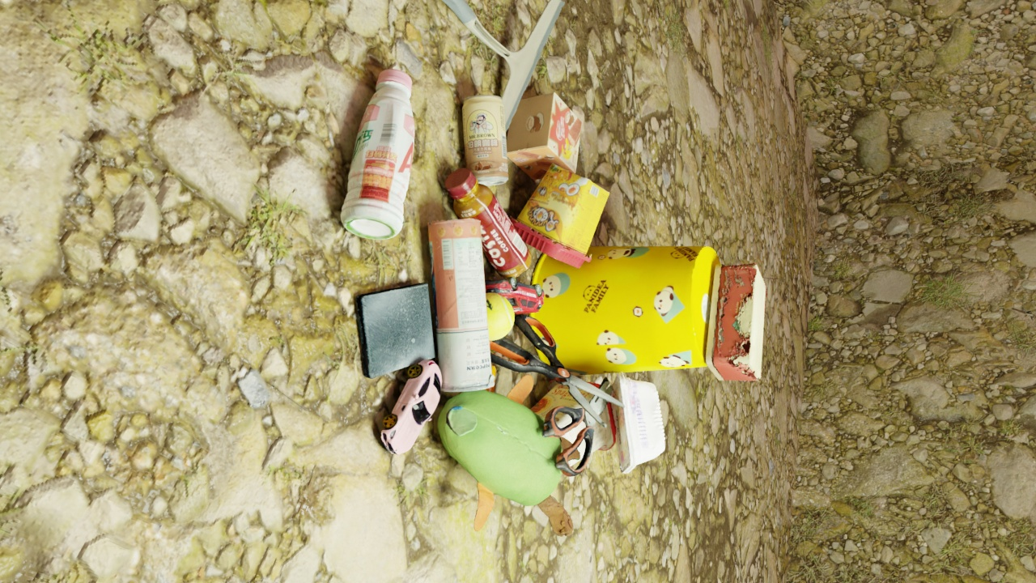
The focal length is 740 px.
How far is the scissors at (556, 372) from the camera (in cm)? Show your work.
Edges: (523, 314), (616, 405)
Physical size across the view ≈ 18.4 cm
Apparent size = sqrt((616 - 523)^2 + (405 - 314)^2) = 130 px
Distance = focal length * physical size / apparent size = 740 * 18.4 / 130 = 104.7 cm
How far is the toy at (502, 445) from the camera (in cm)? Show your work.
Edges: (480, 391), (480, 530)
Physical size across the view ≈ 18.3 cm
Apparent size = 530 - 391 = 139 px
Distance = focal length * physical size / apparent size = 740 * 18.3 / 139 = 97.4 cm
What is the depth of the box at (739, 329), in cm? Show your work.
Edges: (738, 265), (733, 380)
Physical size across the view ≈ 17.3 cm
Apparent size = sqrt((738 - 733)^2 + (380 - 265)^2) = 115 px
Distance = focal length * physical size / apparent size = 740 * 17.3 / 115 = 111.3 cm
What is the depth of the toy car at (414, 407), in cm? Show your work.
Edges: (435, 361), (391, 453)
Physical size across the view ≈ 12.1 cm
Apparent size = sqrt((435 - 391)^2 + (453 - 361)^2) = 102 px
Distance = focal length * physical size / apparent size = 740 * 12.1 / 102 = 87.8 cm
